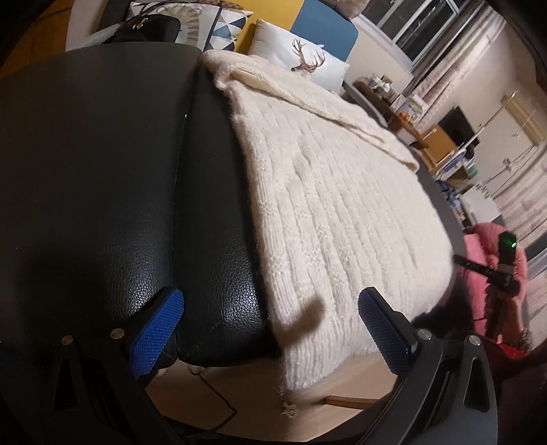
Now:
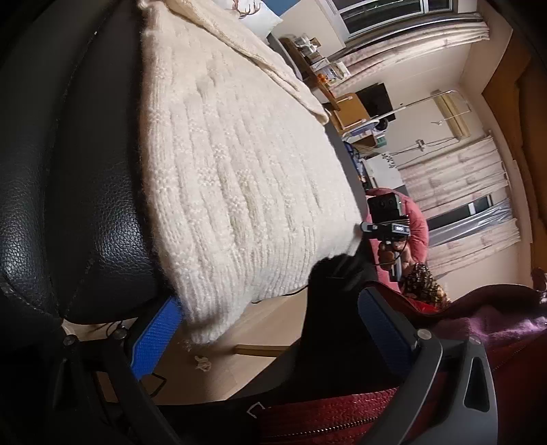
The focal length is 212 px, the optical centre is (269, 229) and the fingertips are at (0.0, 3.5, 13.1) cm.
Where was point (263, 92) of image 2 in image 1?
[354, 157]
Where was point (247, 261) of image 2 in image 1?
[345, 326]
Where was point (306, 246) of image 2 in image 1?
[401, 307]
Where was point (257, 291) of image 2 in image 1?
[353, 349]
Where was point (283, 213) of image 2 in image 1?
[380, 280]
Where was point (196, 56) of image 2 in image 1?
[287, 136]
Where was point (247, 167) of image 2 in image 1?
[347, 243]
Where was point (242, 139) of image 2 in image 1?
[341, 215]
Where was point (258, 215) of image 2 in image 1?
[357, 286]
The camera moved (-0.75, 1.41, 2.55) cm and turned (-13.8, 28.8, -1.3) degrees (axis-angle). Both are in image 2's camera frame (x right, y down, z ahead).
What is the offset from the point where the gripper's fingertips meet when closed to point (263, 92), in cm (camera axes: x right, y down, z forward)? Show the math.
In image 1: (354, 157)
Lens distortion: too large to triangulate
Depth ≈ 22.3 cm
Right of the camera ≈ -0.7 cm
Down from the camera ≈ -16.9 cm
From the fingertips = (right, down, depth) - fingertips = (-0.7, -16.9, 22.3) - (0.0, 3.5, 13.1) = (-0.7, -20.4, 9.2) cm
Would the fingertips close on that exact spot? no
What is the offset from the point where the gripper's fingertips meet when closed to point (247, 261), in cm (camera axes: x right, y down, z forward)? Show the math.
In image 1: (345, 326)
Lens distortion: too large to triangulate
Depth ≈ 12.2 cm
Right of the camera = (x - centre x) × depth / focal length = (247 - 269) × 12.2 / 212 = -1.3 cm
Down from the camera = (y - centre y) × depth / focal length = (261 - 229) × 12.2 / 212 = 1.8 cm
From the fingertips = (right, down, depth) - fingertips = (-1.3, 1.8, 12.2) - (0.0, 3.5, 13.1) = (-1.3, -1.7, -0.9) cm
Would the fingertips close on that exact spot? maybe
